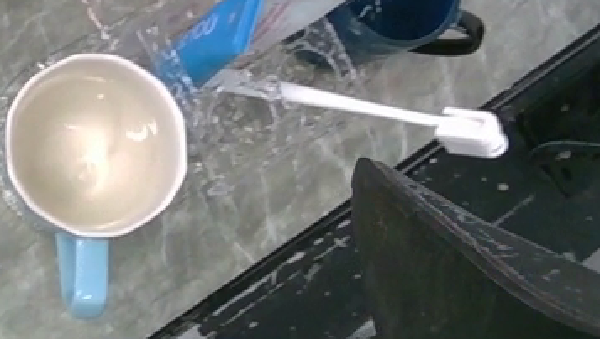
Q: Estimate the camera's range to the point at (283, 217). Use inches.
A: 18.7 in
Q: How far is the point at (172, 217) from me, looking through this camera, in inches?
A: 17.5 in
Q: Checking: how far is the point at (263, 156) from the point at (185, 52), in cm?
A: 12.6 cm
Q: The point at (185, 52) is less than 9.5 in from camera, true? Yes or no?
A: No
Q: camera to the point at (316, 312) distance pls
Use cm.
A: 47.8 cm
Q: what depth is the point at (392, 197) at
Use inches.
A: 5.1 in
